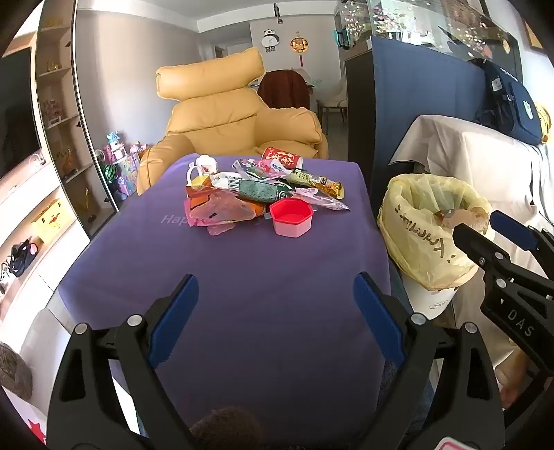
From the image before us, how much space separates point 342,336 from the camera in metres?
0.194

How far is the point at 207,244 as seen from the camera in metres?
0.330

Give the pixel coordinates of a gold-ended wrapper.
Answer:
(318,183)

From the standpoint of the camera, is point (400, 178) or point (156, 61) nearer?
point (400, 178)

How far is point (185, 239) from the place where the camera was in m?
0.344

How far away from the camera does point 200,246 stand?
32.8 centimetres

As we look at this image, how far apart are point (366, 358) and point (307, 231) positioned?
21.5 centimetres

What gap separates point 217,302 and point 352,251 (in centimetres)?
20.1

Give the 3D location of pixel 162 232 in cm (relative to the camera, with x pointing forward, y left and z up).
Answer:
(36.5, 21.4, -2.1)

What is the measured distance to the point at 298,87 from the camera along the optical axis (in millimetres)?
1862

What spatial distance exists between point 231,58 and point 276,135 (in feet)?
2.169

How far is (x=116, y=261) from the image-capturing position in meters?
0.303

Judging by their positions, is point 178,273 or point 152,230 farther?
point 152,230

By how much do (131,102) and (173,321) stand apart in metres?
2.929

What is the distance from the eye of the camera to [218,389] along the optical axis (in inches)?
6.13

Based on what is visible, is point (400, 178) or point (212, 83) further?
point (212, 83)

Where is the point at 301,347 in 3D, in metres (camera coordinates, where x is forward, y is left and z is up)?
(0.191, -0.028, -0.131)

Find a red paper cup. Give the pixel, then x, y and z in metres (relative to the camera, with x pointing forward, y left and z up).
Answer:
(282, 157), at (0.470, -0.017, 0.145)

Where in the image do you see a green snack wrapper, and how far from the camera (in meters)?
[263,191], 0.350 meters

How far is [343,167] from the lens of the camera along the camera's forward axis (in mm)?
526

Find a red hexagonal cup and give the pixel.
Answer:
(291, 217)
